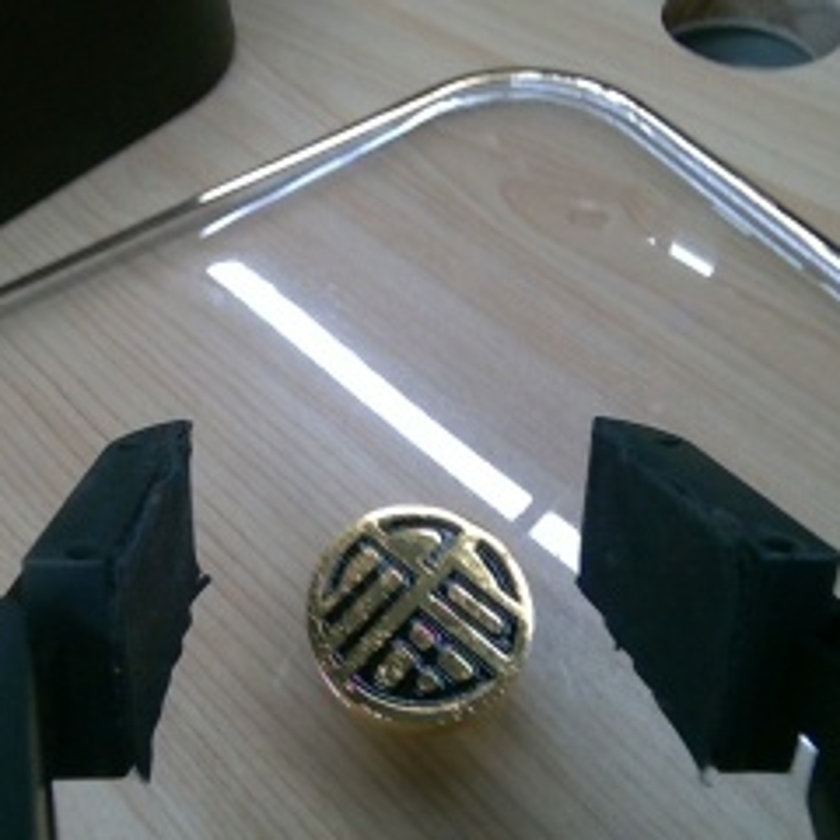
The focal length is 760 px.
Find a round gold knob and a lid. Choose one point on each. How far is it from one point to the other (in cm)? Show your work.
Round gold knob: at (421, 617), depth ≈ 10.9 cm
Lid: at (110, 330), depth ≈ 18.2 cm
Difference across the image ≈ 8.2 cm
Depth difference = 18.2 - 10.9 = 7.3 cm
Distance = sqrt(difference across the image^2 + depth difference^2) = sqrt(8.2^2 + 7.3^2) = 11.0 cm
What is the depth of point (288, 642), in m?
0.138
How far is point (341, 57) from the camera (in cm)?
23.1
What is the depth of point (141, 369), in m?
0.174
